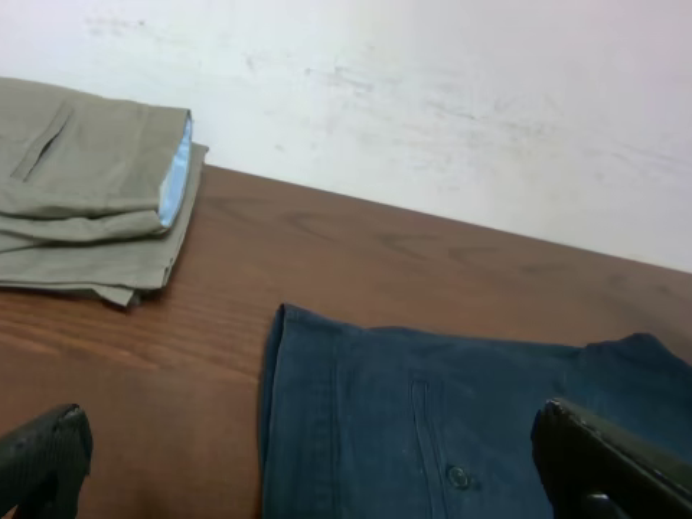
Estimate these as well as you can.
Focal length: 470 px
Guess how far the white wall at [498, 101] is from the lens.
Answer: 0.589 m.
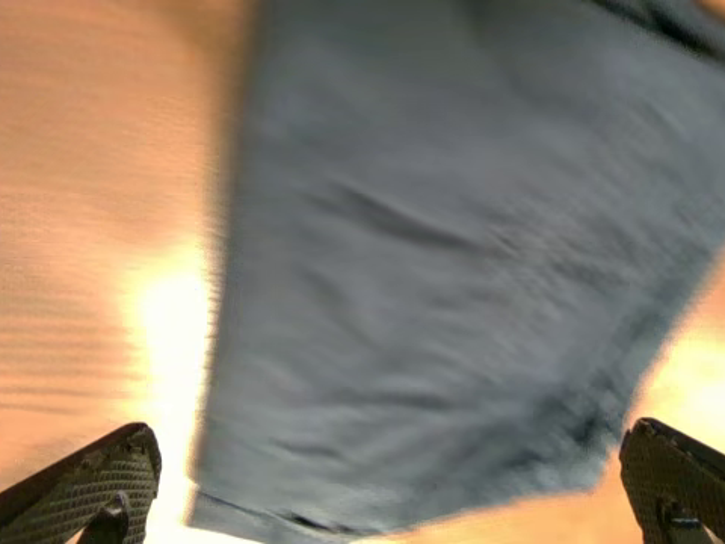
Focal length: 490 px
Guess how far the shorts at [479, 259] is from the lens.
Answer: 0.240 m.
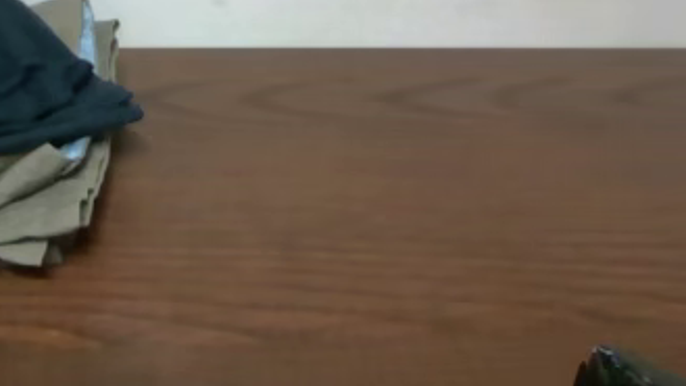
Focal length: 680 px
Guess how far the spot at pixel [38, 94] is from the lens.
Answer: 0.389 m.
